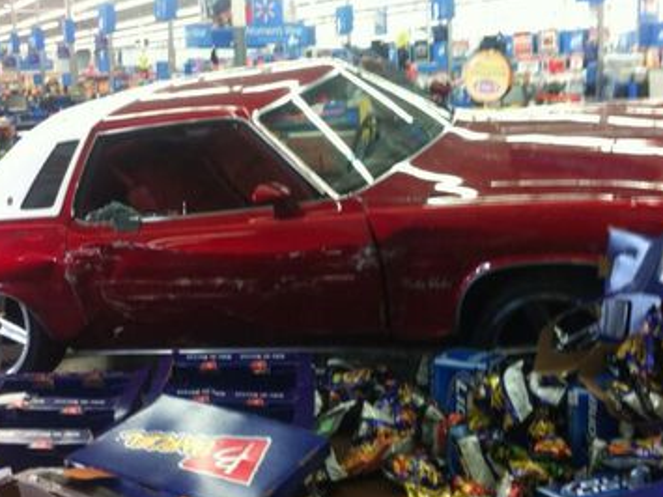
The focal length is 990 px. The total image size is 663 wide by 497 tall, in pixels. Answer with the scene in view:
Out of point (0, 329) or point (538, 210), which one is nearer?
point (538, 210)

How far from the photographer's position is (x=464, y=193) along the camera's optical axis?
3890 mm

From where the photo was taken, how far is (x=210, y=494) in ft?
8.73

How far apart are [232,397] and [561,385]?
134 centimetres

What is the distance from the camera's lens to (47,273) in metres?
4.45

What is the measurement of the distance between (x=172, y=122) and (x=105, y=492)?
211 cm

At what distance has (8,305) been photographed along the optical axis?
4767 mm

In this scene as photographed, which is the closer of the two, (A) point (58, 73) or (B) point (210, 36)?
(B) point (210, 36)

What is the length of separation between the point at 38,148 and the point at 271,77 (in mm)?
1144

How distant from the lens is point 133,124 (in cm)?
445

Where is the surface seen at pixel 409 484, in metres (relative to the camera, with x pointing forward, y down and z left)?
(3.37, 0.81, -0.27)

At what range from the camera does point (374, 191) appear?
4.04m

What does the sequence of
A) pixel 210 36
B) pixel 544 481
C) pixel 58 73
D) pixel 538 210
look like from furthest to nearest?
pixel 58 73 → pixel 210 36 → pixel 538 210 → pixel 544 481

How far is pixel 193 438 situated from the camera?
296 cm

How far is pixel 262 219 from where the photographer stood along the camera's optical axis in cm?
411

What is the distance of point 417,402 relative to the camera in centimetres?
379

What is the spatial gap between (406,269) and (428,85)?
730 centimetres

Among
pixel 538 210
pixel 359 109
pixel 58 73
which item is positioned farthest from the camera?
pixel 58 73

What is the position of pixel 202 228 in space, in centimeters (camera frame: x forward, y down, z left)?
(420, -8, 54)

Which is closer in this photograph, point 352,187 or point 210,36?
point 352,187

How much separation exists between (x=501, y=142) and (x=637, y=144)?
23.6 inches

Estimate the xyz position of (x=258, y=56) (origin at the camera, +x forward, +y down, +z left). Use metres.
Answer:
(15.00, -2.88, 1.09)

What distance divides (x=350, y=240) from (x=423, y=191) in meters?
0.36
